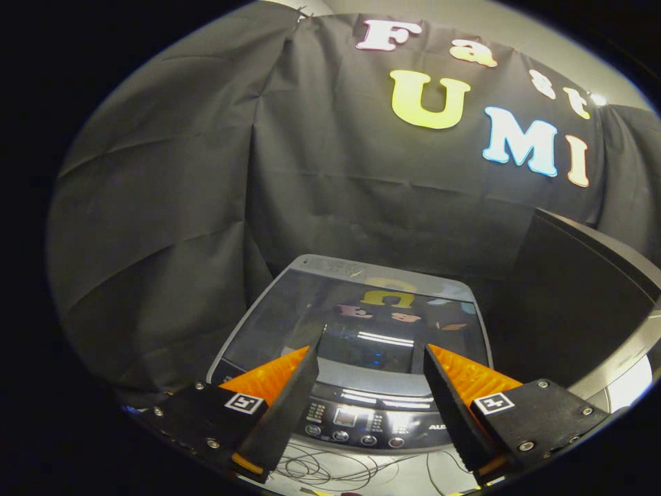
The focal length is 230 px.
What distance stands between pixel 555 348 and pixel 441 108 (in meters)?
0.917

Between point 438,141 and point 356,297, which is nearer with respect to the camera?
point 356,297

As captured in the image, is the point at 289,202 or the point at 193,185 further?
the point at 289,202

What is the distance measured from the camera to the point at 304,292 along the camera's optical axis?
400 mm

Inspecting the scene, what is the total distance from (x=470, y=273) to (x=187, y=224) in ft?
3.472

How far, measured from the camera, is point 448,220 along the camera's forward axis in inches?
30.17

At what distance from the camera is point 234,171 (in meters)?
0.640

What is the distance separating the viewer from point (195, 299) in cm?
62.9

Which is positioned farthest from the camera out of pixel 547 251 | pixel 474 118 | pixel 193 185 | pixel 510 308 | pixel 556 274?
pixel 474 118

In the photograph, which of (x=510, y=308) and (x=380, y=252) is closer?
(x=510, y=308)

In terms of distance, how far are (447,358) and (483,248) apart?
852 mm

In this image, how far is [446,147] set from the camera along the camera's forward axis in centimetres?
67.6

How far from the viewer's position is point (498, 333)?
0.321 metres

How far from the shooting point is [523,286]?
0.282 meters

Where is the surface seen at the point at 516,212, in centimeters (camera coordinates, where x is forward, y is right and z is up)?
(67.2, 73.1, 17.9)

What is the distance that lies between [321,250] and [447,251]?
1.632ft

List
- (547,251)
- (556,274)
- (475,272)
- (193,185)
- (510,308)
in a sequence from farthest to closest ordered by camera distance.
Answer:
1. (475,272)
2. (193,185)
3. (510,308)
4. (547,251)
5. (556,274)

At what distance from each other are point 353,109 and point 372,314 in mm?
756

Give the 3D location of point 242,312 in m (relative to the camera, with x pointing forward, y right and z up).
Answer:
(0.782, -0.347, -0.269)

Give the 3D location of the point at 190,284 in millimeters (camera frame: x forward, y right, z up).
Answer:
(608, -454, -123)

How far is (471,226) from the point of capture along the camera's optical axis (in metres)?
0.750

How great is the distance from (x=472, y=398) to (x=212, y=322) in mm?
820

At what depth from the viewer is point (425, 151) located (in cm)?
69.9
